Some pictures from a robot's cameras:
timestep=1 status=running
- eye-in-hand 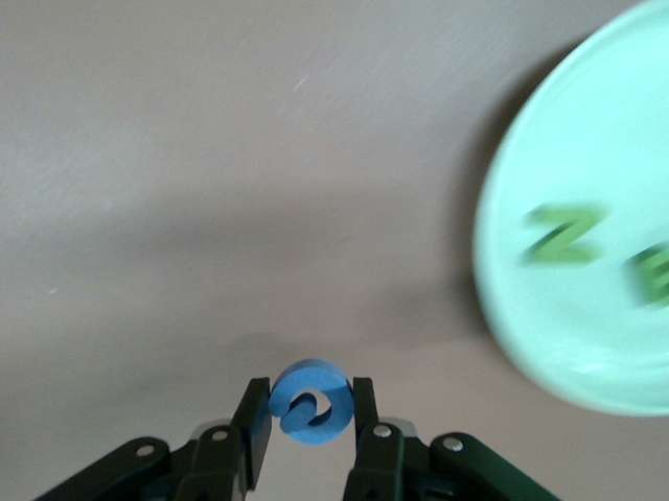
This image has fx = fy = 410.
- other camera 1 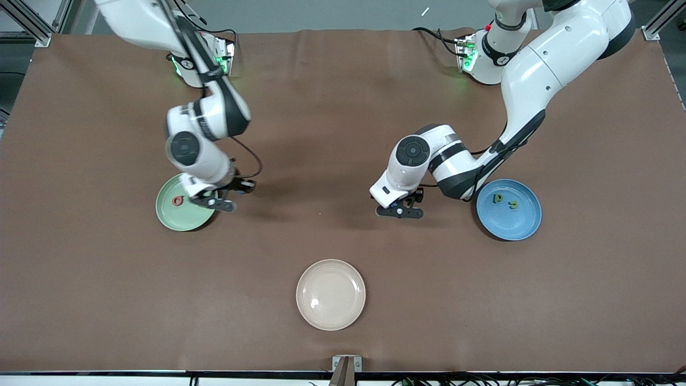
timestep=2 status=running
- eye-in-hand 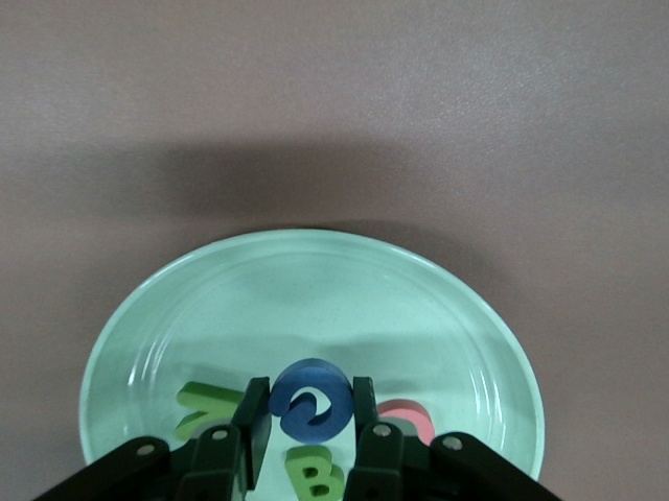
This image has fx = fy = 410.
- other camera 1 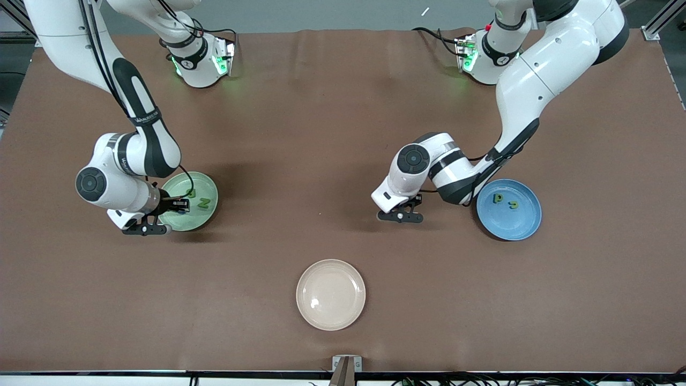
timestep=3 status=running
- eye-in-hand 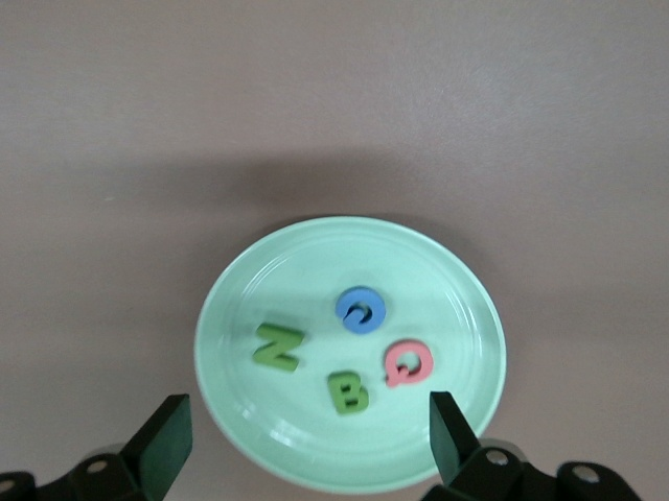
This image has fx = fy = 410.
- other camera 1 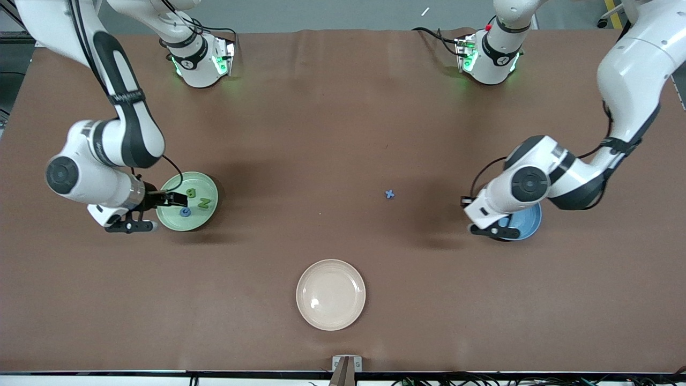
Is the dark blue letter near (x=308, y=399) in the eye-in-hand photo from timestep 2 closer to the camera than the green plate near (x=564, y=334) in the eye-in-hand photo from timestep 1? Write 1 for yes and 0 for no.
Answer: 1
